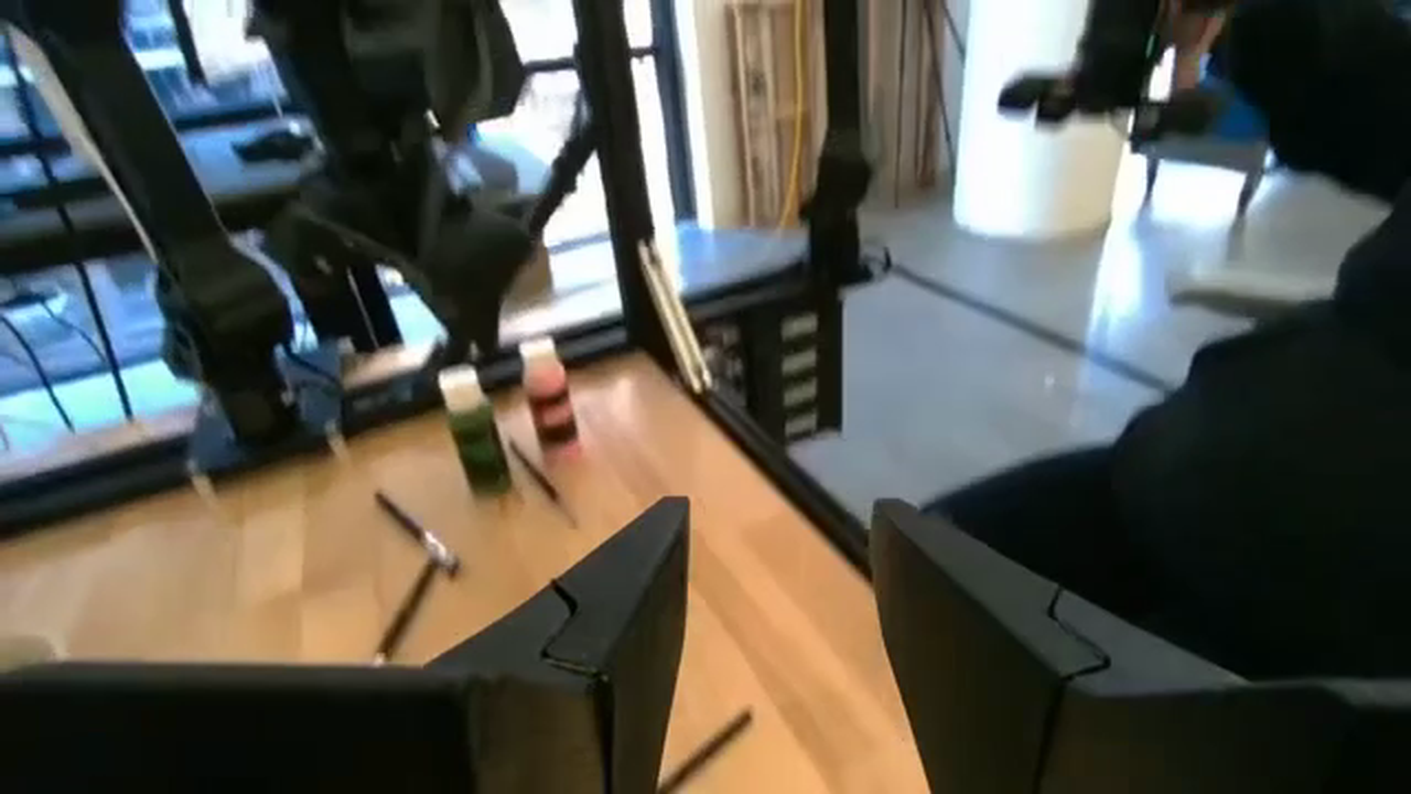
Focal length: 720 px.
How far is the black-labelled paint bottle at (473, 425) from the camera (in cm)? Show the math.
Actual span ≈ 10.5 cm
Opposite edges: (457, 366), (492, 494)
Span in the image = √((492 - 457)² + (494 - 366)²) = 133 px
Distance = focal length × actual span / span in the image = 720 × 10.5 / 133 = 56.8 cm
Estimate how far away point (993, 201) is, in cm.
343.7
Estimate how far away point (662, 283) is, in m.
0.69
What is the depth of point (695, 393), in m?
0.67
